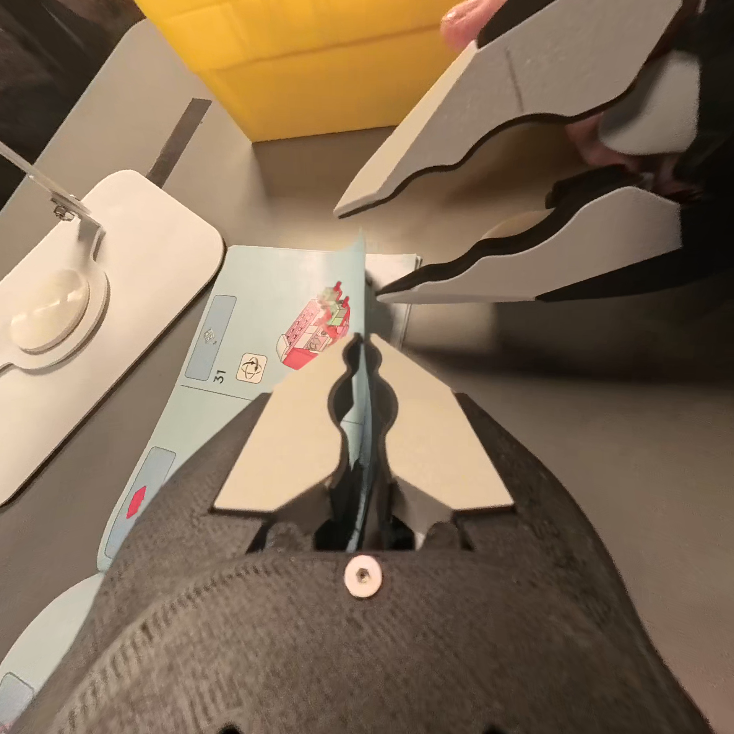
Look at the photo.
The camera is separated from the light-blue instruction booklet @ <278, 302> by 180 millimetres.
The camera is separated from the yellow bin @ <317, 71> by 171 millimetres.
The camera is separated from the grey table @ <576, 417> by 129 millimetres.
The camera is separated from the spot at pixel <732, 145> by 78 millimetres.
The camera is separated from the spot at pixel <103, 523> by 164 millimetres.
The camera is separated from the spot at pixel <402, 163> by 98 millimetres.
